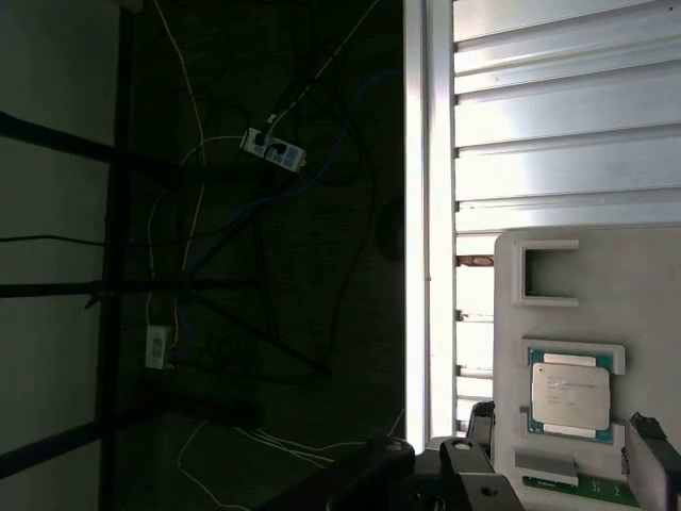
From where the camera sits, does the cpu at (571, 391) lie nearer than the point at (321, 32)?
Yes.
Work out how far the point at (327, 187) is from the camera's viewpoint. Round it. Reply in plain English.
The point at (327, 187) sits about 1.2 metres away.
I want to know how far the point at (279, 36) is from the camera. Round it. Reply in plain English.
Estimated at 1.3 metres.
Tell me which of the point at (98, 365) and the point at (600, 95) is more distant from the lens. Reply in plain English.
The point at (98, 365), I'd say.
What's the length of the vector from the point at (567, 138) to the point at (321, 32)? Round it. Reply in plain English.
~1.2 metres
